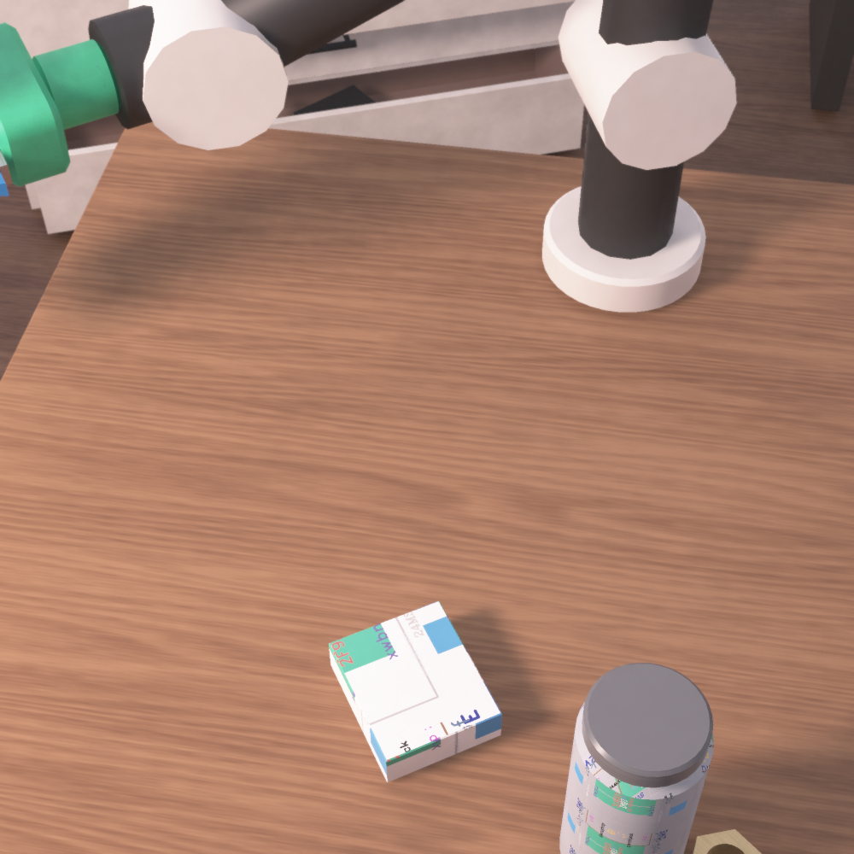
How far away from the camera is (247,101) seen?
960mm

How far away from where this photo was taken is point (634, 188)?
3.432ft

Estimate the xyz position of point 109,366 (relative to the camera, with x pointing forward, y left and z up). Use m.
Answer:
(1.075, 0.238, 0.045)

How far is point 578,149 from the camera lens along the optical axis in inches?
86.64

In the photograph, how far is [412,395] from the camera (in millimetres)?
1054

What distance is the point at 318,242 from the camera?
1.17 metres

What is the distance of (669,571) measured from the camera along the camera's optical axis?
0.95 metres

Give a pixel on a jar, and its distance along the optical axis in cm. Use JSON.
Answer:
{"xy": [637, 763], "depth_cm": 68.9}

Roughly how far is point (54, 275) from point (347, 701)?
46.0 cm

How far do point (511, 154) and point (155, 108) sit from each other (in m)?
0.39

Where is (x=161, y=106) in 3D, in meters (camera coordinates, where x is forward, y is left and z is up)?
(0.947, 0.175, 0.212)

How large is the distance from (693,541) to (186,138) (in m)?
0.44

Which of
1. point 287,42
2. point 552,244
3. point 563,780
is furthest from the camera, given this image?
point 552,244

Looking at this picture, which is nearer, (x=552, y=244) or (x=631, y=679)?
(x=631, y=679)

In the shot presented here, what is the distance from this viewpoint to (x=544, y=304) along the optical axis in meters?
1.12

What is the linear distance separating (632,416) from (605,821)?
37.9 cm

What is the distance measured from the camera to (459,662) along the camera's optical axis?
87.3 centimetres

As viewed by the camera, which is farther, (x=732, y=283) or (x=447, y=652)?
(x=732, y=283)
